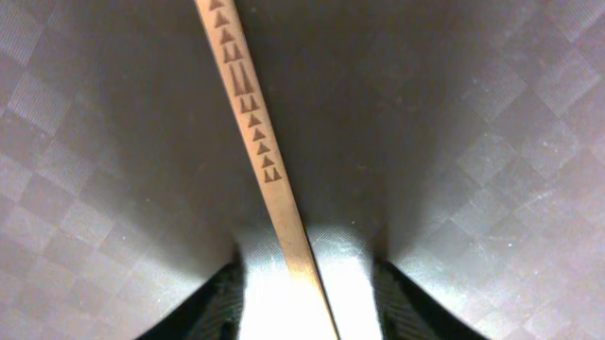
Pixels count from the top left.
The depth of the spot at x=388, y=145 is 81 mm.
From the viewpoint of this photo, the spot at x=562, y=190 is 85 mm away.
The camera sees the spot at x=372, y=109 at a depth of 78 mm.
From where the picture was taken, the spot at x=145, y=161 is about 83 mm away.
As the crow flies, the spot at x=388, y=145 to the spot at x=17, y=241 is 113 mm.
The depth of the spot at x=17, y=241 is 92 mm.
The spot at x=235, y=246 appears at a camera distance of 92 mm.
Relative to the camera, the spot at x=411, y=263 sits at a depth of 94 mm.
